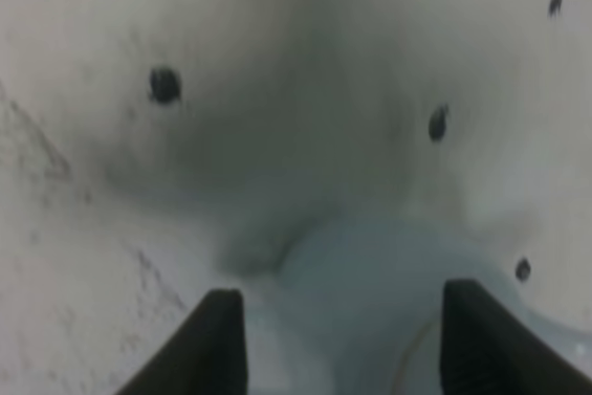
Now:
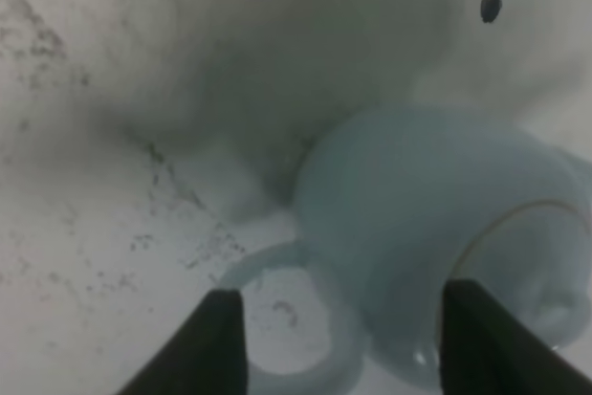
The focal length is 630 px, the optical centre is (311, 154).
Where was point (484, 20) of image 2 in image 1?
[432, 138]
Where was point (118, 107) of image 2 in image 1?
[114, 218]
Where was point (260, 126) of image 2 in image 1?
[237, 232]
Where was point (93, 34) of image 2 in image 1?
[96, 158]
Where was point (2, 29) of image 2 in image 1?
[22, 157]
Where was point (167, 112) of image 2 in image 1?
[155, 222]
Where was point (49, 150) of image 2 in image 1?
[53, 256]
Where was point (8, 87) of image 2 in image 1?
[22, 203]
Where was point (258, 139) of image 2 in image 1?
[235, 244]
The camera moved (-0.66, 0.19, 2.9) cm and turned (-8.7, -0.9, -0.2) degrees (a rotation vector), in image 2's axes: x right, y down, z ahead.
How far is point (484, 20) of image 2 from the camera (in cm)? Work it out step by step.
In image 1: (432, 138)
Lens distortion: small
Corrected for the turn = (432, 138) rotated by (8.7, 0.9, 0.2) degrees = (445, 41)
Shift in x = 445 - 484 = -39 px
Pixels from centre = 445 - 311 = 134 px
Depth = (focal length * move right - pixels from centre * move ahead) / shift = (630 * (-0.66) - 134 * 2.9) / (-39) = (-415.8 - 388.6) / (-39) = -804.4 / (-39) = 20.6 cm
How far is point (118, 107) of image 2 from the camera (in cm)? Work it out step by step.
In image 1: (114, 218)
Lens distortion: small
Corrected for the turn = (114, 218) rotated by (8.7, 0.9, 0.2) degrees = (125, 121)
Shift in y = 121 - 107 = 14 px
Pixels from centre = 121 - 154 = -33 px
Depth = (focal length * move down - pixels from centre * move ahead) / shift = (630 * 0.19 - (-33) * 2.9) / 14 = (119.7 - (-95.7)) / 14 = 215.4 / 14 = 15.4 cm
